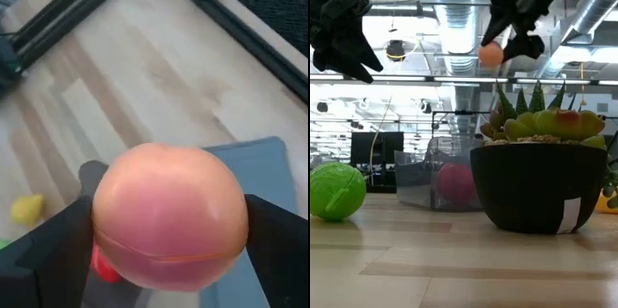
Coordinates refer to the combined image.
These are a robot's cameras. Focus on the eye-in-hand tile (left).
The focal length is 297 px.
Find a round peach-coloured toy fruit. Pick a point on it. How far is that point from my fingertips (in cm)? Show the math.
Where the fingertips would meet: at (168, 205), depth ≈ 10.9 cm
Round peach-coloured toy fruit: at (169, 228), depth ≈ 8.2 cm
Forward = object depth - fingertip depth = 8.2 - 10.9 = -2.7 cm
Right of the fingertips ≈ -0.2 cm
Down from the fingertips ≈ 0.2 cm
Distance = √(forward² + right² + down²) = √((-2.7)² + (-0.2)² + 0.2²) = 2.7 cm
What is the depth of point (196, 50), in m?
0.456
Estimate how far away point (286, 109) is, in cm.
38.7
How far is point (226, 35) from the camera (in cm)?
44.6
